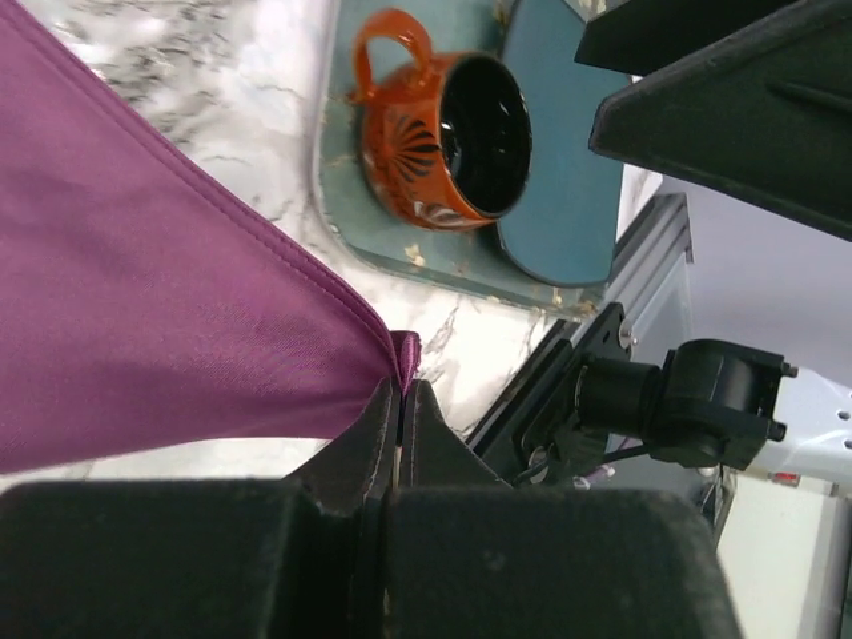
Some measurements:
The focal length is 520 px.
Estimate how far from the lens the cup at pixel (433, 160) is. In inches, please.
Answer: Around 8.5 in
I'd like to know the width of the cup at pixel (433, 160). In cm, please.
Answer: Around 8.0 cm
